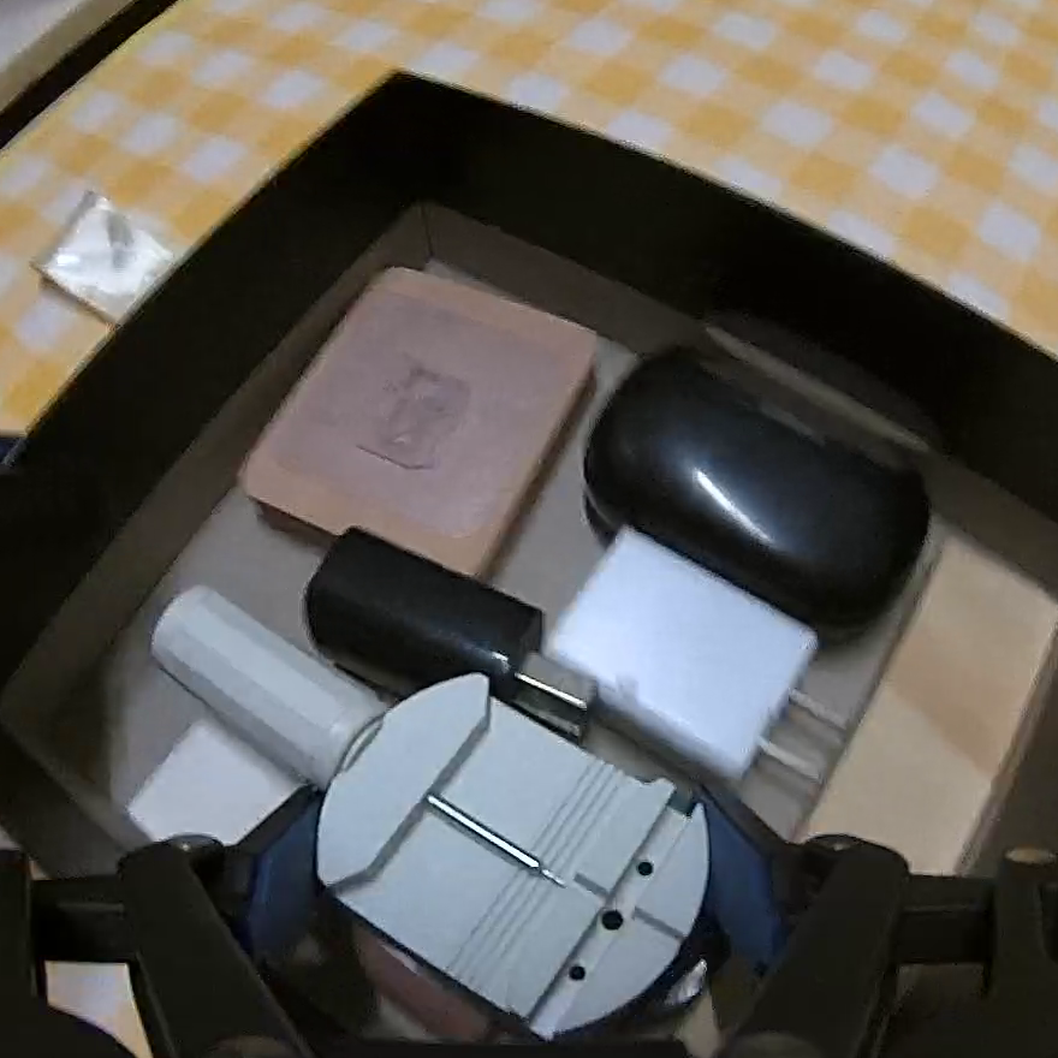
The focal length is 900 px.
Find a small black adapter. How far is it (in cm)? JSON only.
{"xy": [415, 616], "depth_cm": 16.7}
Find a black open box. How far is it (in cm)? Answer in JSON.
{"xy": [620, 153], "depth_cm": 17.1}
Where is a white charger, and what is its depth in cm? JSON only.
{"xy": [676, 665], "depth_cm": 16.8}
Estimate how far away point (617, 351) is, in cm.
21.9
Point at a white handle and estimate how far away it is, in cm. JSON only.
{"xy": [512, 856], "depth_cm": 12.1}
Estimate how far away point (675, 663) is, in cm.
16.8
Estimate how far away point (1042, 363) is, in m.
0.14
